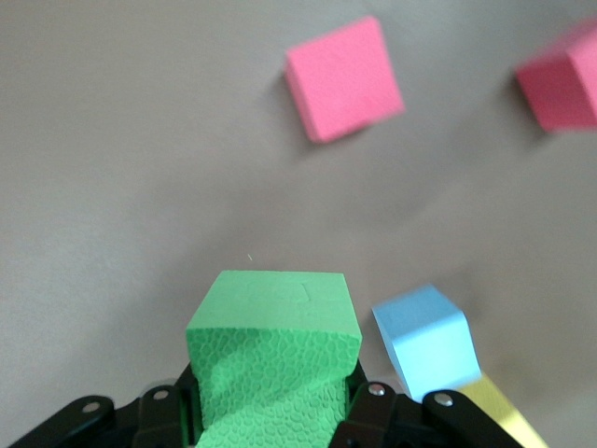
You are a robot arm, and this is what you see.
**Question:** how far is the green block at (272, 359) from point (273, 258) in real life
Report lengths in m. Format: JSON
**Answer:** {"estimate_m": 0.201}

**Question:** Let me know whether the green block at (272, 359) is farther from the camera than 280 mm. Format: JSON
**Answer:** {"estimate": false}

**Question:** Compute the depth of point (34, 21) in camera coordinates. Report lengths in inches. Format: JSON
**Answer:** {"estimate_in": 10.3}

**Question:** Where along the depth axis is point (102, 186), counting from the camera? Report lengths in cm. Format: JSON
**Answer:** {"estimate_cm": 29.3}

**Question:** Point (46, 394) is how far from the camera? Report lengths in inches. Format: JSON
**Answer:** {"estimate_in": 13.1}

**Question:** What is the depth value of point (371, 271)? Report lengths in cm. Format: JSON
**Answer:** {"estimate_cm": 33.1}

